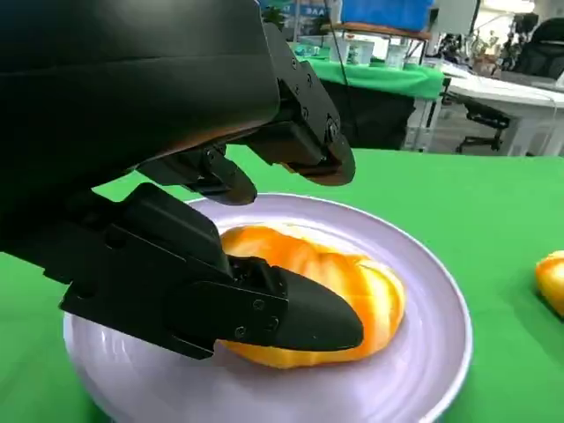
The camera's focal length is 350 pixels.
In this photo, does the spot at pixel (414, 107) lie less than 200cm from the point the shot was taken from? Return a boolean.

true

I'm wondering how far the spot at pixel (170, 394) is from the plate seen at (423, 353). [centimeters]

12cm

